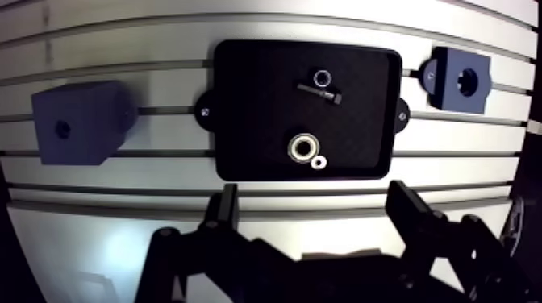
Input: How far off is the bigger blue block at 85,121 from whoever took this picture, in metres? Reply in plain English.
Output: Around 0.254 meters.
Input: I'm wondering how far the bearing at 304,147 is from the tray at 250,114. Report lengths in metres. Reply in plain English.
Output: roughly 0.069 meters
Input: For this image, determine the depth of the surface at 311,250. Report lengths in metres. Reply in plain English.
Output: Close to 0.386 meters.
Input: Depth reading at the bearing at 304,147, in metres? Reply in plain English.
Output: It's roughly 0.336 meters from the lens.
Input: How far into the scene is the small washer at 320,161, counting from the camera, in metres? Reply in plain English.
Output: Its depth is about 0.348 meters.
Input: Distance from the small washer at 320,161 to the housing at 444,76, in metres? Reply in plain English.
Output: Just about 0.179 meters.
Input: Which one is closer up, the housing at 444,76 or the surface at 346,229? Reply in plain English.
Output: It's the housing at 444,76.
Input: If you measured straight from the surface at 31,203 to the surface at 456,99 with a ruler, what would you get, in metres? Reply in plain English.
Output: 0.582 meters
